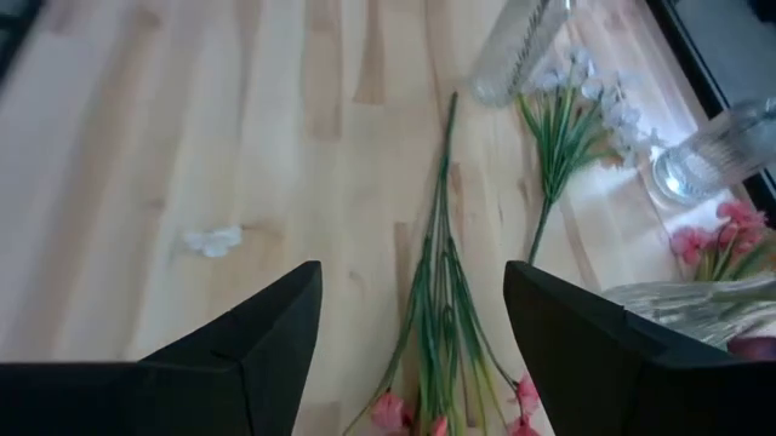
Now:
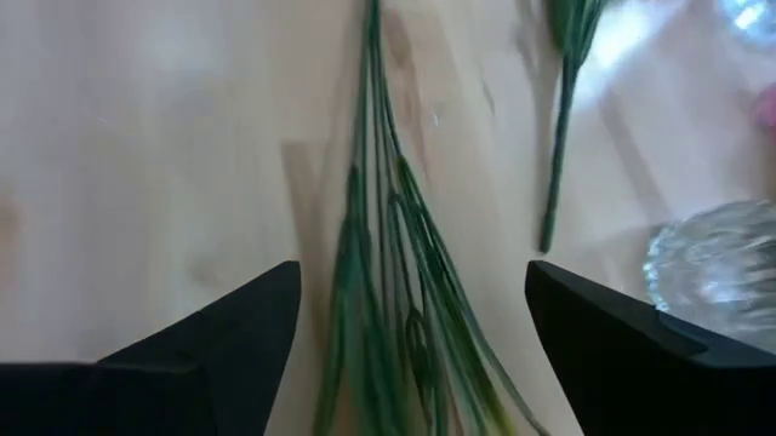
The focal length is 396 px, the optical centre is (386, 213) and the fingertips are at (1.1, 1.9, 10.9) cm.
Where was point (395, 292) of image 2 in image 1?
[440, 296]
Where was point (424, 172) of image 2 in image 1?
[461, 245]
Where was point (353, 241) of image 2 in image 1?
[423, 269]
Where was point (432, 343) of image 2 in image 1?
[454, 322]
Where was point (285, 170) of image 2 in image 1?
[394, 234]
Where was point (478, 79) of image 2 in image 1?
[496, 204]
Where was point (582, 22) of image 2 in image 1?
[557, 179]
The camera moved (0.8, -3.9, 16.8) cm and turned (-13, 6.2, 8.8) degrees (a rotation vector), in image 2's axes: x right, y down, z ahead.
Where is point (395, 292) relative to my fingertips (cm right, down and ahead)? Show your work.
In image 1: (440, 296)
Lens distortion: small
With the camera's turn undone = (440, 296) rotated by (13, -6.2, -8.8) degrees = (401, 199)
Disparity in y = 199 - 292 = -93 px
Pixels from centre = 199 - 213 = -14 px
Depth = (focal length * move down - pixels from centre * move ahead) / disparity = (396 * (-3.9) - (-14) * 16.8) / (-93) = (-1544.4 - (-235.2)) / (-93) = -1309.2 / (-93) = 14.1 cm
Right of the camera = (x - centre x) * depth / focal length = (395 - 386) * 14.1 / 396 = 0.3 cm
Down from the camera = (y - centre y) * depth / focal length = (292 - 213) * 14.1 / 396 = 2.8 cm
From the fingertips = (right, down, depth) - fingertips = (0.3, 2.8, 14.1) - (1.1, 1.9, 10.9) = (-0.8, 0.9, 3.2) cm
Between the fingers? no
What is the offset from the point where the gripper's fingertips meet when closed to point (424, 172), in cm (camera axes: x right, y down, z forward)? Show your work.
In image 1: (461, 245)
Lens distortion: small
With the camera's turn undone = (461, 245) rotated by (13, -6.2, -8.8) degrees = (415, 147)
Disparity in y = 147 - 172 = -25 px
Pixels from centre = 147 - 213 = -66 px
Depth = (focal length * move down - pixels from centre * move ahead) / disparity = (396 * (-3.9) - (-66) * 16.8) / (-25) = (-1544.4 - (-1108.8)) / (-25) = -435.6 / (-25) = 17.4 cm
Right of the camera = (x - centre x) * depth / focal length = (424 - 386) * 17.4 / 396 = 1.7 cm
Down from the camera = (y - centre y) * depth / focal length = (172 - 213) * 17.4 / 396 = -1.8 cm
From the fingertips = (right, down, depth) - fingertips = (1.7, -1.8, 17.4) - (1.1, 1.9, 10.9) = (0.6, -3.7, 6.5) cm
Between the fingers? no
